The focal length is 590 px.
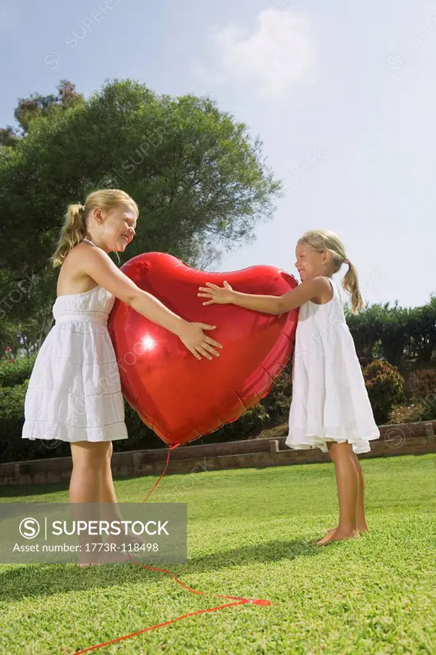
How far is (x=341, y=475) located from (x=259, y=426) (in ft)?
28.5

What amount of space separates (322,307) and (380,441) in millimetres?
6784

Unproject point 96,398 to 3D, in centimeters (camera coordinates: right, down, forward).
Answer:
(-67, 39, 328)

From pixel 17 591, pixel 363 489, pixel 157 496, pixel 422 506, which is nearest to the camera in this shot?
pixel 17 591

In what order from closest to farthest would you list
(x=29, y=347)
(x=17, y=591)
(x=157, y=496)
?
(x=17, y=591) → (x=157, y=496) → (x=29, y=347)

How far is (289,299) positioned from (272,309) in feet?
0.41

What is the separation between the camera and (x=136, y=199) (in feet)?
46.8

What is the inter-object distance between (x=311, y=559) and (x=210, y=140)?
13384 mm

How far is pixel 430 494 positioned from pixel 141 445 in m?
6.72

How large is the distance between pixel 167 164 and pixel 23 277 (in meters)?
5.13

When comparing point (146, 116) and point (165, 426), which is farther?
point (146, 116)

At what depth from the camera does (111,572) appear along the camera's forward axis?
10.1ft

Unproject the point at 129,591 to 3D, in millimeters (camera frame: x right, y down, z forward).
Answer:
(-398, 1180, 2654)

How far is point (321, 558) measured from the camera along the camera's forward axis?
3.05 m

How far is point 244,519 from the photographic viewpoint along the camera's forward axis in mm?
5680

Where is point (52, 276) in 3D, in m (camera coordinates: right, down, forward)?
(-4.28, -1.33, 15.34)

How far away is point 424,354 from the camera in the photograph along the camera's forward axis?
15.4 metres

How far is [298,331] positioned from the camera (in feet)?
11.7

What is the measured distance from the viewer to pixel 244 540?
158 inches

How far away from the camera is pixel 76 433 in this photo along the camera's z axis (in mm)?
3260

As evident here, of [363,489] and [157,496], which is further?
[157,496]

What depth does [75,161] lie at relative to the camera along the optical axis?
14.9 m

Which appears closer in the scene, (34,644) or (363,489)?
(34,644)
